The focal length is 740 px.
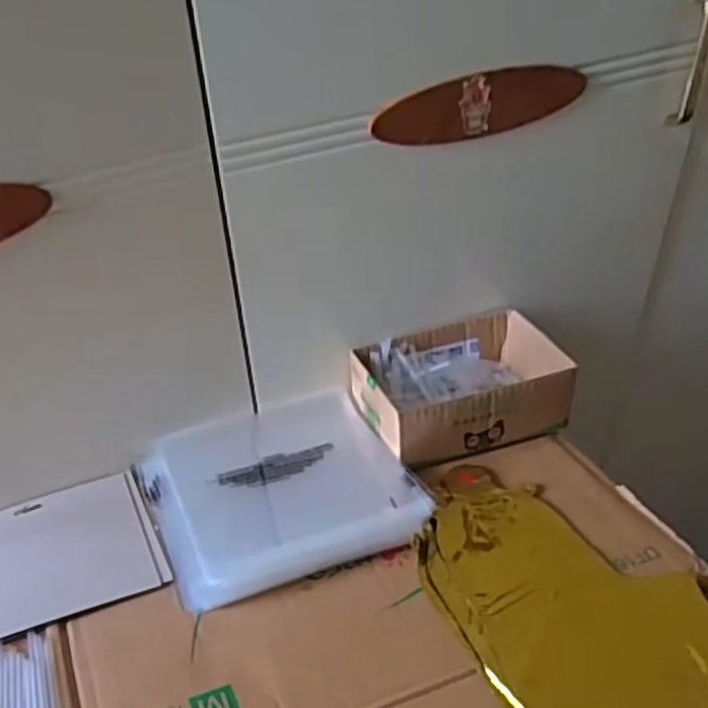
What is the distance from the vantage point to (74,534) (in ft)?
2.127

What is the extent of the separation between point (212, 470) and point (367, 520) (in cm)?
16.6

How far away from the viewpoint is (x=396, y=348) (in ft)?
2.550

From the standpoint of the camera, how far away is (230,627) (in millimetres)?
559

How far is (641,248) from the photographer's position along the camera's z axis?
0.853 m

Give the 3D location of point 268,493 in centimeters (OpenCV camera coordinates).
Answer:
(-8.1, 13.5, 66.9)

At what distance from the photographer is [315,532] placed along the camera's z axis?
629 millimetres

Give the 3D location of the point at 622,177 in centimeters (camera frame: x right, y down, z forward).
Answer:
(25.5, -15.4, 80.1)

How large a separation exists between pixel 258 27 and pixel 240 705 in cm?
59.6

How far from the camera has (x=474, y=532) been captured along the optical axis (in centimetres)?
63.3

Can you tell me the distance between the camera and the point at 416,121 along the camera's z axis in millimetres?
685

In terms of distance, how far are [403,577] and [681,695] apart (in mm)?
218

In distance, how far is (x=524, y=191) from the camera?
2.667 ft

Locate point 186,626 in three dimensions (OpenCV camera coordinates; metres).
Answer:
(-0.137, 0.225, 0.560)

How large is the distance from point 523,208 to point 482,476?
0.288m

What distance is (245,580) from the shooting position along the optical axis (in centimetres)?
58.5
